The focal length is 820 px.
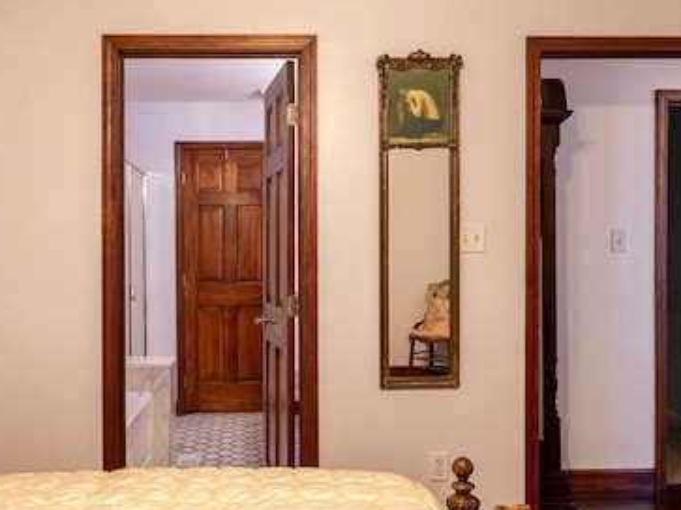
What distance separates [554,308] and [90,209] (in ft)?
7.03

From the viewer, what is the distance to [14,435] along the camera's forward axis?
3.20 metres

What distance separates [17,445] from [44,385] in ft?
0.86

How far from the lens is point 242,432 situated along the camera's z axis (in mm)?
5930

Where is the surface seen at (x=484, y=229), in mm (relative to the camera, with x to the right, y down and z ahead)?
(576, -100, 3331)

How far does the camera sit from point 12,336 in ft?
10.5

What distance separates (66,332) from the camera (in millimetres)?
3216

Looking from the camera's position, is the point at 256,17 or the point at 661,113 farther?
the point at 661,113

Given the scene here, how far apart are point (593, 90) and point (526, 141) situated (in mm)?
1274

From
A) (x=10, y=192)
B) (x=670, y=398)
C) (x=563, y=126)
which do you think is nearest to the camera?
(x=10, y=192)

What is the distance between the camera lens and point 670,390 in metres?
6.08

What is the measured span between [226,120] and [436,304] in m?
3.65

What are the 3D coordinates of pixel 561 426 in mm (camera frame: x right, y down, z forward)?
(1150, 896, 4326)

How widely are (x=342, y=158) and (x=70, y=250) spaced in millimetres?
1138

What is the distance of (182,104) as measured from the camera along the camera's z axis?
21.1ft

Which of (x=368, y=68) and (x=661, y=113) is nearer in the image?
(x=368, y=68)

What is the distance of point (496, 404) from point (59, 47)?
7.35 feet

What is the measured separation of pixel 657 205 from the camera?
14.5ft

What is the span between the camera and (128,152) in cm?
641

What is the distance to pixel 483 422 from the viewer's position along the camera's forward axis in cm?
333

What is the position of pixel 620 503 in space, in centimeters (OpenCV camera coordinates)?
(142, 126, 422)

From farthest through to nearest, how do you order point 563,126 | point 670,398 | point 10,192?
point 670,398, point 563,126, point 10,192
